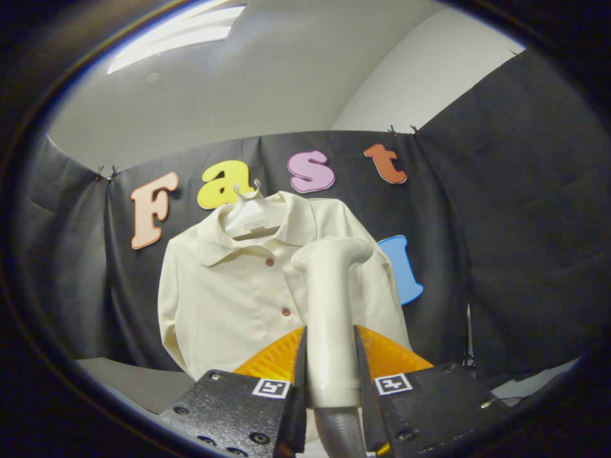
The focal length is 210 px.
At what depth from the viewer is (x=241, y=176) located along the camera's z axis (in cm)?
82.9

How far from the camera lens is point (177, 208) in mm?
729

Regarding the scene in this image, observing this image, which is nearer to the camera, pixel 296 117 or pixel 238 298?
pixel 238 298

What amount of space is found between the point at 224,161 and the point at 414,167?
94.6cm

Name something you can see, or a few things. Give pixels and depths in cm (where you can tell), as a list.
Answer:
- white hanger (248, 213)
- orange ribbed basket (277, 359): 9.1 cm
- cream button-up shirt (226, 292): 31.5 cm
- cream garment steamer (331, 299)

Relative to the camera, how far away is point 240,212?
0.396 meters

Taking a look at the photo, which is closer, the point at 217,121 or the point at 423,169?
the point at 423,169

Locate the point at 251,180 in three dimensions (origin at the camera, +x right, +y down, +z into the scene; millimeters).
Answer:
(-231, -233, 834)

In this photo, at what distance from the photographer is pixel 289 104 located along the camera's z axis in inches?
75.80

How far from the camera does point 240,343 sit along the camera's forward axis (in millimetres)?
276

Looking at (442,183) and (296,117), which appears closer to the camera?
(442,183)

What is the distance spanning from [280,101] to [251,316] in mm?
2334

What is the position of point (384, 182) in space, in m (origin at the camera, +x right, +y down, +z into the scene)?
(0.368, -0.260, 0.921)

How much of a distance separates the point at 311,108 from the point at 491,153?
2.050 meters

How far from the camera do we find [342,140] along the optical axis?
3.311 ft

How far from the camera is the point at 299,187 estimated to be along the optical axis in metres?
0.848

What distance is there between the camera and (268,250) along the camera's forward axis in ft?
1.152

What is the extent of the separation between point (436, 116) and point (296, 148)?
0.901 m
